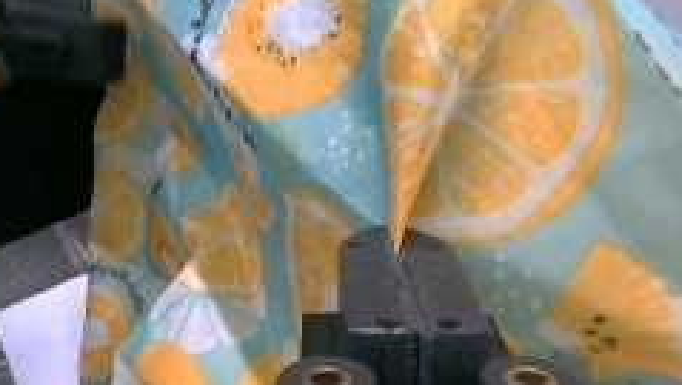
The camera's distance to the spot at pixel (415, 84) comes out to 11cm.
Depth-wise, of the spot at pixel (515, 126) and the spot at pixel (81, 266), the nearer is the spot at pixel (515, 126).
Seen from the camera, the spot at pixel (652, 240) lies at a depth of 11cm.
Looking at the spot at pixel (306, 246) and the spot at pixel (386, 375), the camera sits closer to the spot at pixel (386, 375).
Straight-line distance, the spot at pixel (415, 84) to the spot at pixel (358, 149): 3cm.
The z-distance from the camera to the spot at pixel (358, 149) is 14cm.
